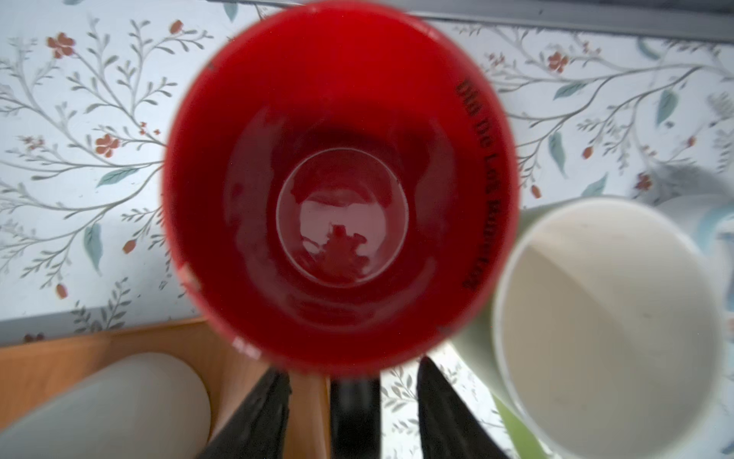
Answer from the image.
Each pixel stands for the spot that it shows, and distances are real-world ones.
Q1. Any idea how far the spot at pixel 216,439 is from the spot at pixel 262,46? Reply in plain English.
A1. Straight line: 101 millimeters.

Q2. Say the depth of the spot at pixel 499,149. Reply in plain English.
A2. Roughly 79 millimeters from the viewpoint.

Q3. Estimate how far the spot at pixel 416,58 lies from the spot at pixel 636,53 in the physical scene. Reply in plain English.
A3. Straight line: 250 millimeters.

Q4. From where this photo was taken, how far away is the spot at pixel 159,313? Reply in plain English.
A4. About 174 millimeters from the camera.

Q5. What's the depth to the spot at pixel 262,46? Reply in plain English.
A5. That's 79 millimeters.

